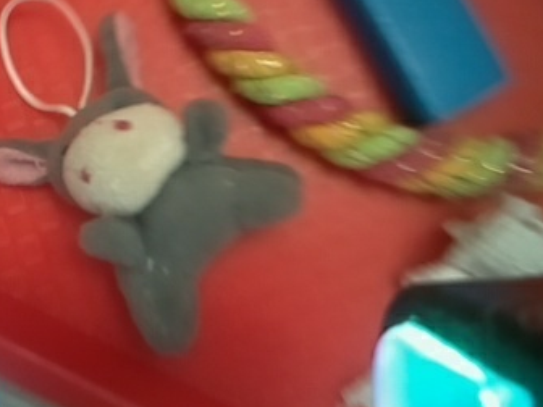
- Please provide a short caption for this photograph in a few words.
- Assorted items on a red surface
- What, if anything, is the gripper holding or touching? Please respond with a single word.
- Nothing
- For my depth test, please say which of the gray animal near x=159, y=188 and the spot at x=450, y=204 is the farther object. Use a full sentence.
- Comparing how far the gray animal near x=159, y=188 and the spot at x=450, y=204 are from the camera, the farther is the spot at x=450, y=204.
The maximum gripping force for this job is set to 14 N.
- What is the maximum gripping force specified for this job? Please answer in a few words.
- 14 N
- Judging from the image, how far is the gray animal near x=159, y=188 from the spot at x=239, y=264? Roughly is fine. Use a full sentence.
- Between the gray animal near x=159, y=188 and the spot at x=239, y=264, the distance is 2 inches.
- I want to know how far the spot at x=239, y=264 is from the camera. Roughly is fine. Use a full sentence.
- The scene depth at the spot at x=239, y=264 is 6 inches.
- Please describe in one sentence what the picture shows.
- A gray plush toy with long pink-lined ears and a loop lies on a red surface near a multicolored twisted object, a blue block-like object, and a dark object with a bright cyan area.
